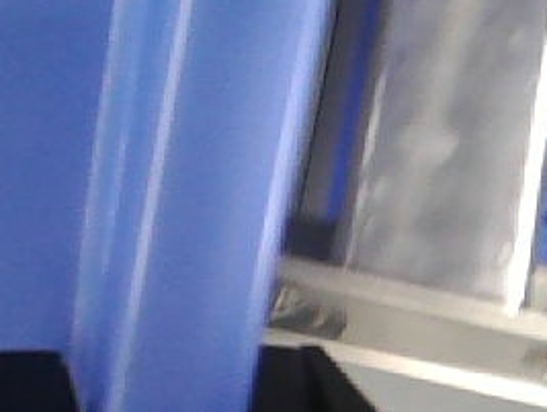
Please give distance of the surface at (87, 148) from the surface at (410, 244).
That's roughly 0.080 m.
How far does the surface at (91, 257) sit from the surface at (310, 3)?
About 0.080 m apart.
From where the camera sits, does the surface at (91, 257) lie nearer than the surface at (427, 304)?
Yes.
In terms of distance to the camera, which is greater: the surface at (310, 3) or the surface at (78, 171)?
The more distant is the surface at (78, 171).
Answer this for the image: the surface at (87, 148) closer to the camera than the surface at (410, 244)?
Yes.
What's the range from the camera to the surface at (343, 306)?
It's about 0.216 m away.
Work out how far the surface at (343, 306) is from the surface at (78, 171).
Best guess: 0.073 m.
